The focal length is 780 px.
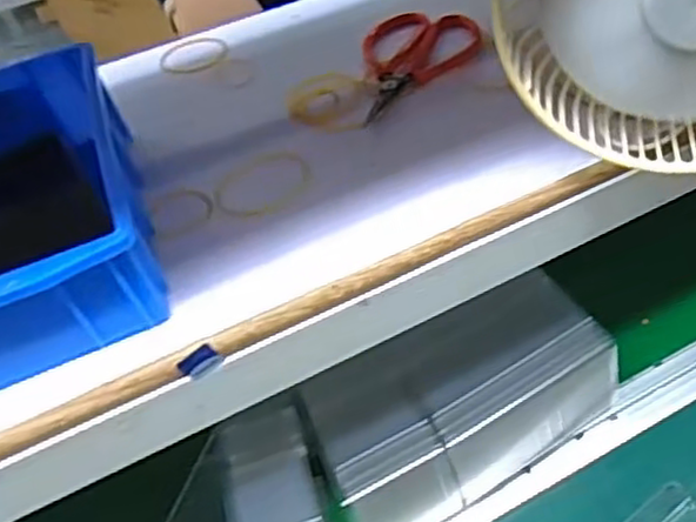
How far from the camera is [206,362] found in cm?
41.6

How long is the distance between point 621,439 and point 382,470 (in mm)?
182

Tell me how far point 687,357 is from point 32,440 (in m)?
0.44

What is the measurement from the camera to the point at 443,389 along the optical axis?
0.54m

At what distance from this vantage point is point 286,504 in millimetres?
506

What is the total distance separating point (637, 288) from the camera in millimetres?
958

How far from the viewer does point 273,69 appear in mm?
572

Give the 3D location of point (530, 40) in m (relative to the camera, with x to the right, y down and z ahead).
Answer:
(0.096, -0.116, 0.395)

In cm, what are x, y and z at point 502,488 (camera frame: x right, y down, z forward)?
(11.2, 16.2, 55.7)

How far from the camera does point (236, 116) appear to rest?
53.6 cm

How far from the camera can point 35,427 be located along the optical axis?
40.9 centimetres

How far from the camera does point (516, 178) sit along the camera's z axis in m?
0.44

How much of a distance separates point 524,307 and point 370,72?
197 millimetres

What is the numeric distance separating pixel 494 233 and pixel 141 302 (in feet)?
0.59

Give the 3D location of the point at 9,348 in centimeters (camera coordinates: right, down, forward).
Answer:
(-14.5, 3.8, 40.6)

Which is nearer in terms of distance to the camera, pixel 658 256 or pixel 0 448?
pixel 0 448

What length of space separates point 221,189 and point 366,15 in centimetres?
19.9

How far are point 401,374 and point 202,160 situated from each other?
185mm

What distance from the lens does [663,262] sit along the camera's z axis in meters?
0.94
